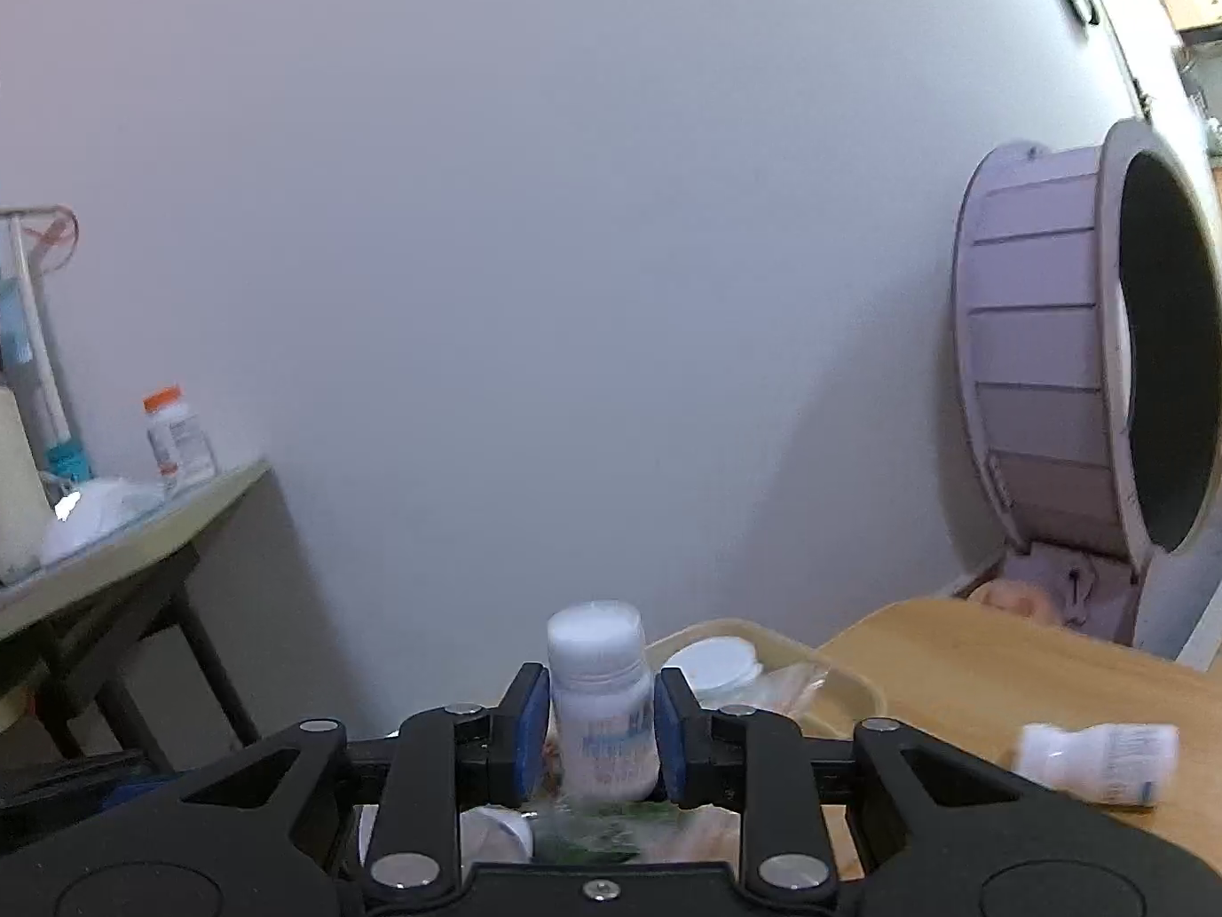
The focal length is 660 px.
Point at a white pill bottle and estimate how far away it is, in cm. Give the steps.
Pixel: (597, 695)
Endpoints: (553, 705), (653, 698)
Size in pixels = sqrt((653 - 553)**2 + (705 - 698)**2) = 100 px
Real size ~ 2.1 cm
Depth = focal length * real size / size in pixels = 660 * 2.1 / 100 = 13.9 cm
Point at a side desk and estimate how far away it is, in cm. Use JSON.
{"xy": [97, 555], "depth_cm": 25.6}
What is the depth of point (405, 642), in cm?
80.2
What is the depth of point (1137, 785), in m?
0.189
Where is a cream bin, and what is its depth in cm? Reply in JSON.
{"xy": [849, 688], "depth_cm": 25.4}
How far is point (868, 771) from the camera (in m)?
0.084
